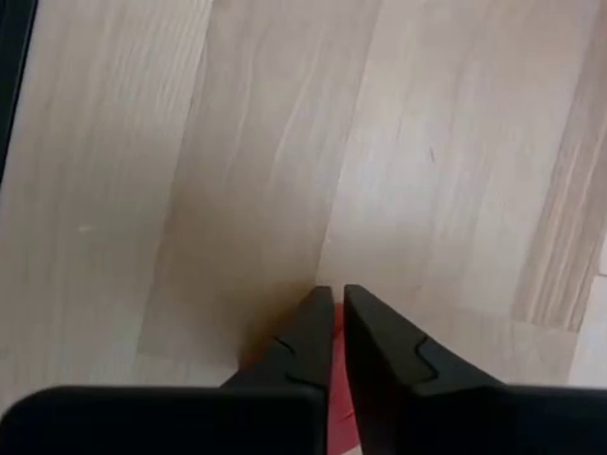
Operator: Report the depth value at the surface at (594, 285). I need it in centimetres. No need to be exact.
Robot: Approx. 14 cm
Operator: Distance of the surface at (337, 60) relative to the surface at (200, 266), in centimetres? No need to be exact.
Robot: Approx. 7 cm
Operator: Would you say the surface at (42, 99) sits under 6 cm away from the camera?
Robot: No
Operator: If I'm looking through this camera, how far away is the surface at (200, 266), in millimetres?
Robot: Approx. 115 mm
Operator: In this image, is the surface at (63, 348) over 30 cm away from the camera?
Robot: No
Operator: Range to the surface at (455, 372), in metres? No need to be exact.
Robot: Approx. 0.06 m
